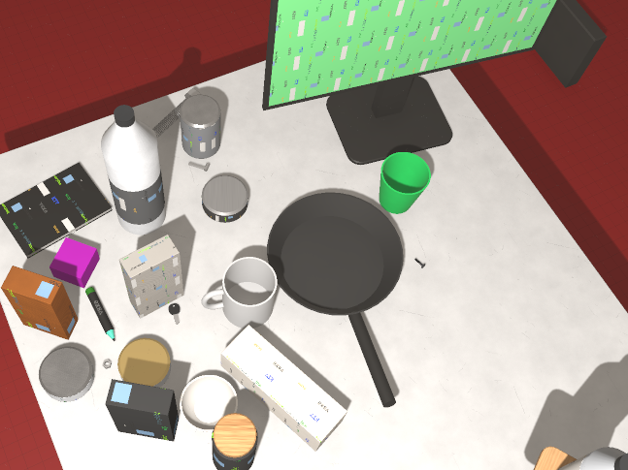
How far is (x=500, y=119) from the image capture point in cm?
244.1

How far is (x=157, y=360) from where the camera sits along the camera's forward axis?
128.2 centimetres

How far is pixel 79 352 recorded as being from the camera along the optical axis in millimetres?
1273

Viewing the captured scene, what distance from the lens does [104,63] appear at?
7.825 feet

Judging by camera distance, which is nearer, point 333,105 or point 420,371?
point 420,371

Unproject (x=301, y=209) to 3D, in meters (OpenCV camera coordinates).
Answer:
(-0.023, -0.046, 1.446)

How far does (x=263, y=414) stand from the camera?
129.6 centimetres

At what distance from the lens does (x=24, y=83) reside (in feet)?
7.616

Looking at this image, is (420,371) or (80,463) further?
(420,371)

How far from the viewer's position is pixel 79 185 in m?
1.440

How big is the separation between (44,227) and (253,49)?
49.08 inches

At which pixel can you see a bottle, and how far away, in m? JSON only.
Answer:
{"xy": [134, 172], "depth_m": 1.234}

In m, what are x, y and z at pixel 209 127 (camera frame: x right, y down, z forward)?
(-0.188, -0.193, 1.418)

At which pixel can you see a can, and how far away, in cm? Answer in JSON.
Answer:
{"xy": [224, 199], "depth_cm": 143.2}

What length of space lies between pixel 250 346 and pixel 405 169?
45.3 cm

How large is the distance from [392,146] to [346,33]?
12.55 inches

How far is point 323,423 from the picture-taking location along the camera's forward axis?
4.042 ft

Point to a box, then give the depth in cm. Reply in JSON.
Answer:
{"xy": [40, 302], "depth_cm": 118.4}

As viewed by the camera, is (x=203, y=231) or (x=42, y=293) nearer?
(x=42, y=293)

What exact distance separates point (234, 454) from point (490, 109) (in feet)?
5.387
